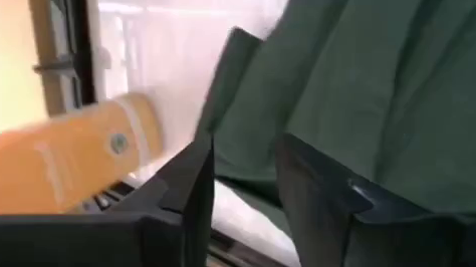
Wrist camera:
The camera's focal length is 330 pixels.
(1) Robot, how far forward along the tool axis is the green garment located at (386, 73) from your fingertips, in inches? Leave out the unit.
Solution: 3.4
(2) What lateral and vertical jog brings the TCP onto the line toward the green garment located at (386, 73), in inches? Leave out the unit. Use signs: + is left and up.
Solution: -3.6, 0.0
